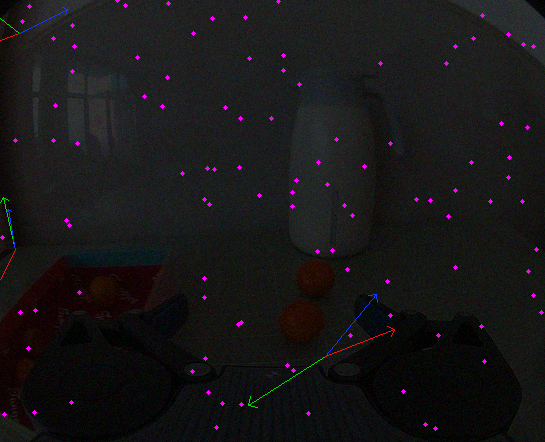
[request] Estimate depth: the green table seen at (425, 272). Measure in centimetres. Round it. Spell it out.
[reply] Thirty centimetres
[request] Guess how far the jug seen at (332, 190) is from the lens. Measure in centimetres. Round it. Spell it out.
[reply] Thirty-two centimetres
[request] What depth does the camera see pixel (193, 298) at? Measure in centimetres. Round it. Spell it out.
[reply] Twenty-eight centimetres
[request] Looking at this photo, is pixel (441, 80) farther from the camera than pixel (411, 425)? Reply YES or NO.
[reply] YES
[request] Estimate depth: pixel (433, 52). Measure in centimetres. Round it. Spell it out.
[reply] Thirty-four centimetres
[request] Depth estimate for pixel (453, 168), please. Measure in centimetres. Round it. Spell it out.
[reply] Forty-four centimetres
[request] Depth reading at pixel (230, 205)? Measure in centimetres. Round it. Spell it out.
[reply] Forty-five centimetres
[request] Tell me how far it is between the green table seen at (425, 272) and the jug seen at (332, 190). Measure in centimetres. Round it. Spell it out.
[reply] Seventeen centimetres
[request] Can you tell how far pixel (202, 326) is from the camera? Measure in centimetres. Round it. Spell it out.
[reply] Twenty-four centimetres
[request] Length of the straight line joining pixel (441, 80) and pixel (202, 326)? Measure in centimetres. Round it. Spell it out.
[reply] Sixty centimetres
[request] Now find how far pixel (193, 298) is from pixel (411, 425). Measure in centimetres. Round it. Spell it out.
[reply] Twenty-eight centimetres
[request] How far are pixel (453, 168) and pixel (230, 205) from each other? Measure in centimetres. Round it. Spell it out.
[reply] Forty-eight centimetres
